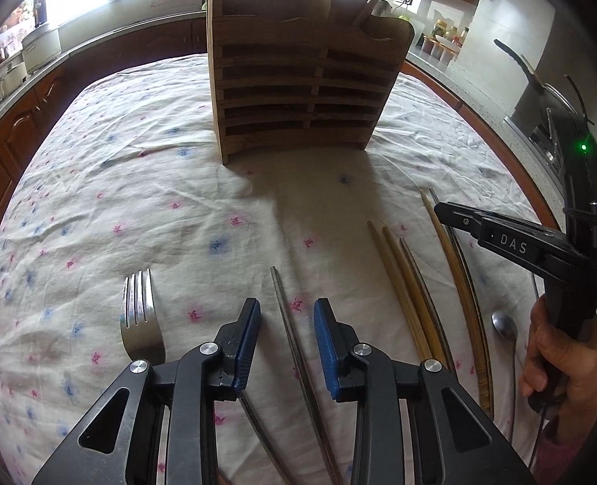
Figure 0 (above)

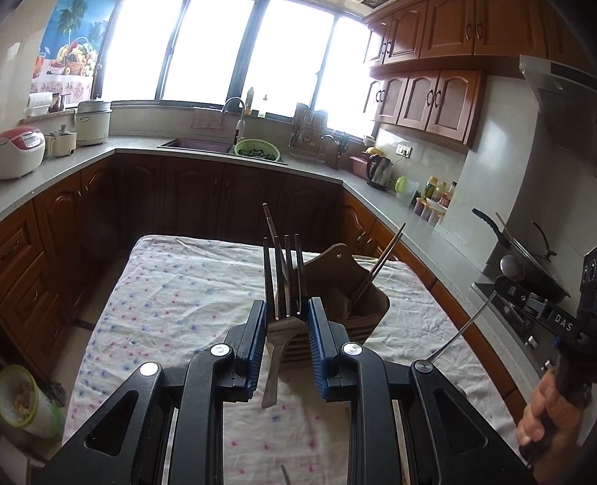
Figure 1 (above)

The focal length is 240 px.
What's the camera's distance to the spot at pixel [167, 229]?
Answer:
approx. 136.4 cm
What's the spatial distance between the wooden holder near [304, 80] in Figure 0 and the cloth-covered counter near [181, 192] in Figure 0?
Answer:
approx. 11.8 cm
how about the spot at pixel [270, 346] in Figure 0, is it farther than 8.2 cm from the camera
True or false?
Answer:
true
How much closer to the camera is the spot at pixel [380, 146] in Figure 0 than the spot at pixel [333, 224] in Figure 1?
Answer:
126.0 cm
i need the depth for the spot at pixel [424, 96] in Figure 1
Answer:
approx. 106.9 cm
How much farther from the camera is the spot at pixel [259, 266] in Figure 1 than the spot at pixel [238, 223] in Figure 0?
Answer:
38.0 cm
